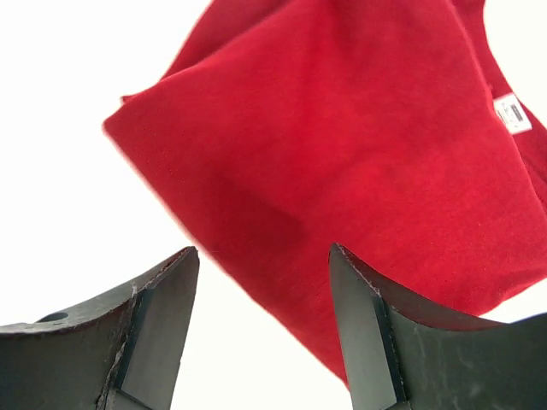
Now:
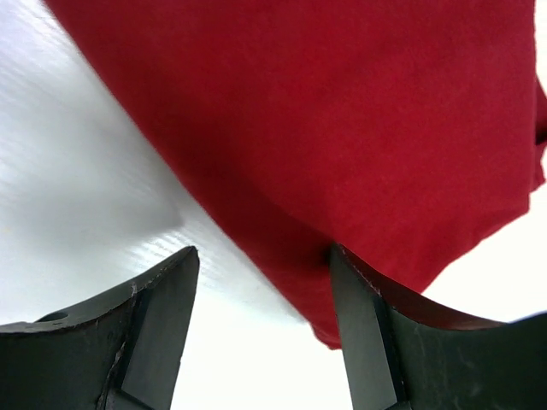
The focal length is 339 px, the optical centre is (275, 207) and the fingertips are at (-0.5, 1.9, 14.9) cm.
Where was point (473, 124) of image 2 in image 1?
[462, 199]
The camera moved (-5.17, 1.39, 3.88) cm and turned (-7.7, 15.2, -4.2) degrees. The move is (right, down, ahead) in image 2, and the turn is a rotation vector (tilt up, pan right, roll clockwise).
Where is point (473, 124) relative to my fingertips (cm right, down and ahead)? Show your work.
Same point in image 1: (462, 199)
Lens distortion: small
Without the rotation = (462, 199) rotated by (7.7, -15.2, 4.2) degrees = (360, 165)
Shift in x = 360 − 473 = -113 px
Pixels from centre = 360 − 275 = 85 px
Depth = (focal length × move right − pixels from centre × move ahead) / shift = (339 × (-5.17) − 85 × 3.88) / (-113) = (-1752.63 − 329.8) / (-113) = -2082.43 / (-113) = 18.4 cm
Right of the camera ≈ 10.9 cm
Down from the camera ≈ -4.6 cm
Offset = (right, down, depth) − fingertips = (10.9, -4.6, 18.4) − (-0.5, 1.9, 14.9) = (11.4, -6.5, 3.5) cm
Would the fingertips close on that exact spot? no
